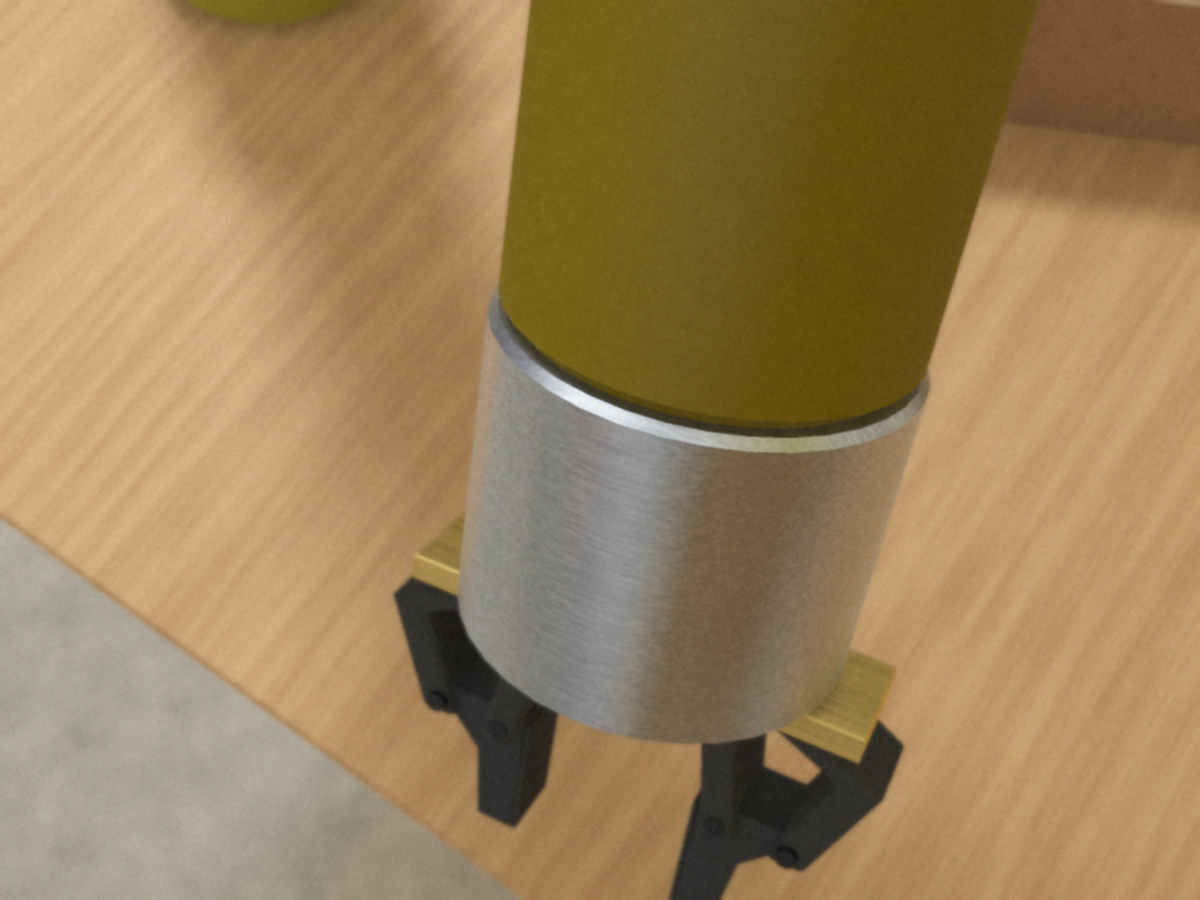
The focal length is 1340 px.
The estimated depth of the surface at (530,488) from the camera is 215 millimetres.
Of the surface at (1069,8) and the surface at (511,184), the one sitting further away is the surface at (1069,8).
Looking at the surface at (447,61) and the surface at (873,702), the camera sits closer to the surface at (873,702).
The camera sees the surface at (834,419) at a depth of 201 millimetres.
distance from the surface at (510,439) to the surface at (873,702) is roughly 86 millimetres
